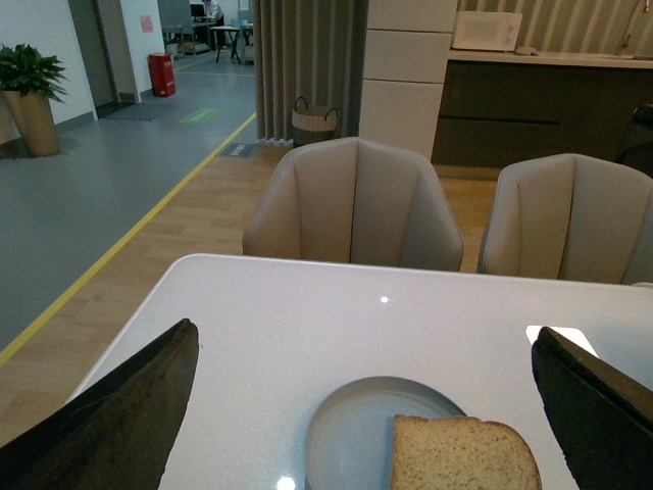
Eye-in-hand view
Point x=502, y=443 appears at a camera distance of 406 millimetres.
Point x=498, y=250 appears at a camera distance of 815 millimetres.
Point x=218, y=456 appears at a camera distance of 445 millimetres.
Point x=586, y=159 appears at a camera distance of 875 millimetres.
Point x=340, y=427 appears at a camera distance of 467 millimetres.
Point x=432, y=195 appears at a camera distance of 849 millimetres.
